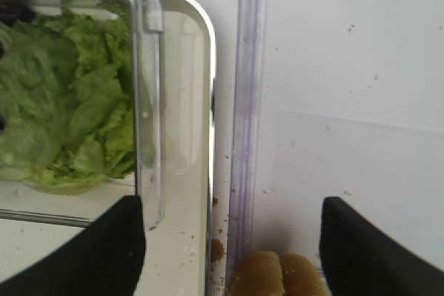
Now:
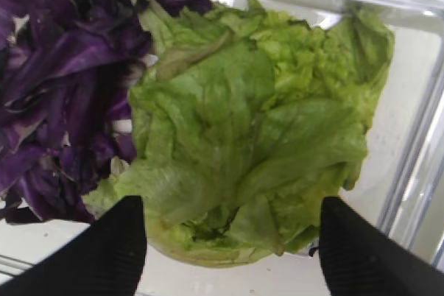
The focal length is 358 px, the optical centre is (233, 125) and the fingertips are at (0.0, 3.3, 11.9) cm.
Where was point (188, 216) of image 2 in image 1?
[48, 161]
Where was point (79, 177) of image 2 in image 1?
out of view
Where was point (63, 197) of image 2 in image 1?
out of view
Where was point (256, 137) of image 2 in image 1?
[74, 95]
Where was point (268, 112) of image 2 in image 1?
[80, 78]
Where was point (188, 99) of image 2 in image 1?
[12, 72]
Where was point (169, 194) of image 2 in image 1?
[30, 145]
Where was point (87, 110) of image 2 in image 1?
out of view
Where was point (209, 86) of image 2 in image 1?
[23, 62]
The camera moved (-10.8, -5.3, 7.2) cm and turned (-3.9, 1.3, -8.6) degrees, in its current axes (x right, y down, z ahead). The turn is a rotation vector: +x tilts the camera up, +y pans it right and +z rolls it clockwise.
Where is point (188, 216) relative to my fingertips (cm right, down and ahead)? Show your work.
Same point in image 1: (48, 161)
Lens distortion: small
Without the rotation = (48, 161) rotated by (3.9, -1.3, 8.6) degrees = (36, 108)
Shift in x = 36 − 188 = -152 px
Pixels from centre = 36 − 233 = -197 px
Depth = (focal length × move right − pixels from centre × move ahead) / shift = (358 × (-10.8) − (-197) × 7.2) / (-152) = (-3866.4 − (-1418.4)) / (-152) = -2448 / (-152) = 16.1 cm
Right of the camera = (x − centre x) × depth / focal length = (188 − 233) × 16.1 / 358 = -2.0 cm
Down from the camera = (y − centre y) × depth / focal length = (216 − 125) × 16.1 / 358 = 4.1 cm
Offset = (right, down, depth) − fingertips = (-2.0, 4.1, 16.1) − (0.0, 3.3, 11.9) = (-2.0, 0.8, 4.2) cm
Between the fingers? no
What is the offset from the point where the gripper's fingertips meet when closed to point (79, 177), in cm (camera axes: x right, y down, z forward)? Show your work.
Same point in image 1: out of view, so can't triangulate
Estimated depth ≈ 16.3 cm
Right of the camera = (x − centre x) × depth / focal length = (79 − 233) × 16.3 / 358 = -7.0 cm
Down from the camera = (y − centre y) × depth / focal length = (177 − 125) × 16.3 / 358 = 2.4 cm
Offset = (right, down, depth) − fingertips = (-7.0, 2.4, 16.3) − (0.0, 3.3, 11.9) = (-7.0, -0.9, 4.4) cm
Between the fingers? no
